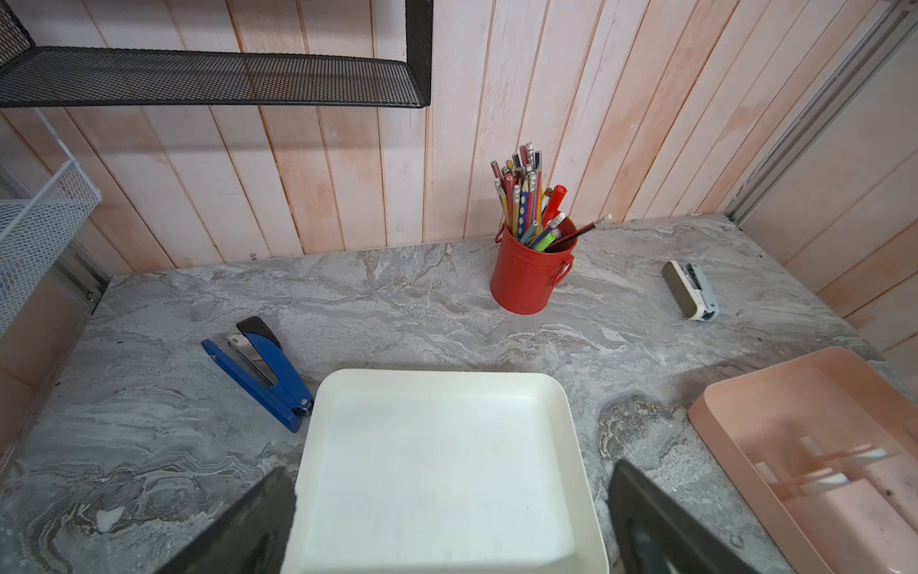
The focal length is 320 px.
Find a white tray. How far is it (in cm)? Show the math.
Location: (441, 481)
Endpoints: (299, 471), (584, 471)
Apparent span = 584 - 299 = 285 px
Real span ≈ 27.1 cm
Distance from the camera = focal length · real span / apparent span = 320 · 27.1 / 285 = 30.4 cm
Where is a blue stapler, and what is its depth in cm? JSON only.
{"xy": [282, 393], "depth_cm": 34.0}
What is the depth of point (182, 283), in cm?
45.2
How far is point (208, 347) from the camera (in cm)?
35.9
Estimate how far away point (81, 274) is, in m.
0.43
